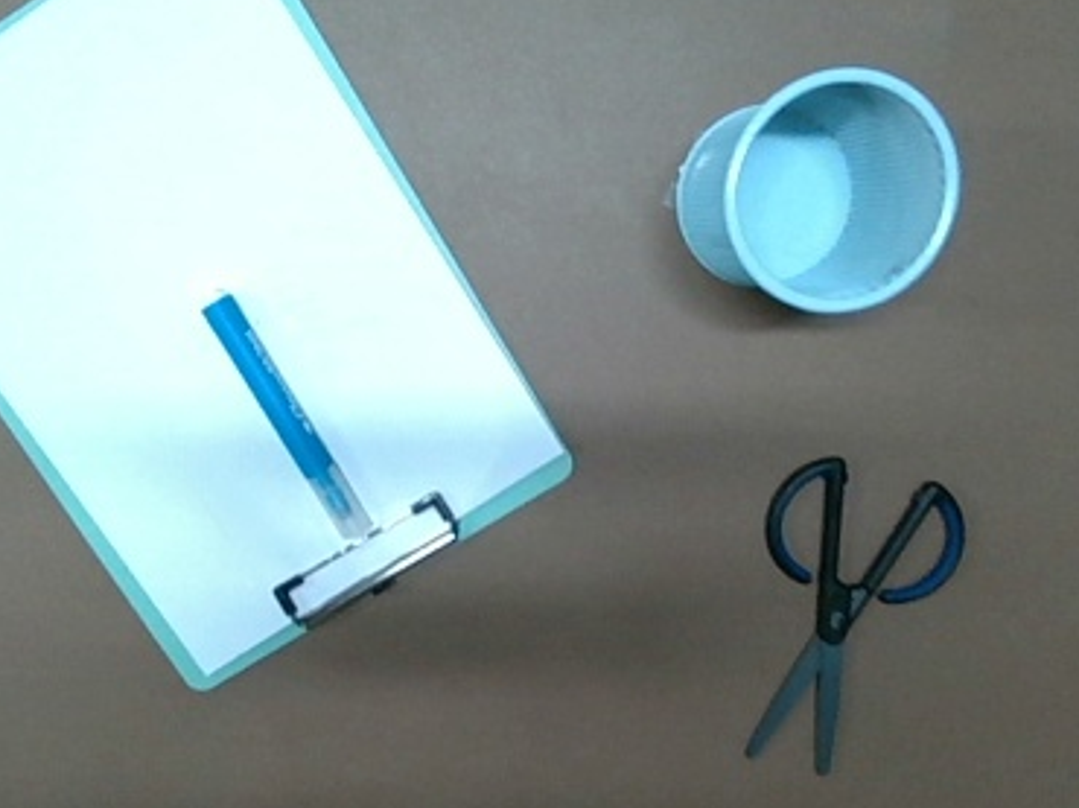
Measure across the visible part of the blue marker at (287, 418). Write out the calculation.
Real span ≈ 13.0 cm
Edge pixels: (215, 302), (362, 537)
Span in the image = √((362 - 215)² + (537 - 302)²) = 277 px
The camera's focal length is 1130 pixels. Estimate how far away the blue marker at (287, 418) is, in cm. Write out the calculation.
Distance = focal length × real span / span in the image = 1130 × 13.0 / 277 = 53.0 cm
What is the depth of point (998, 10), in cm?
50.4
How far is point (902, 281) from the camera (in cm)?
43.5
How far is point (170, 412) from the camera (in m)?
0.537
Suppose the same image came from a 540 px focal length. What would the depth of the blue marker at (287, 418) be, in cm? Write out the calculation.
Distance = focal length × real span / span in the image = 540 × 13.0 / 277 = 25.3 cm
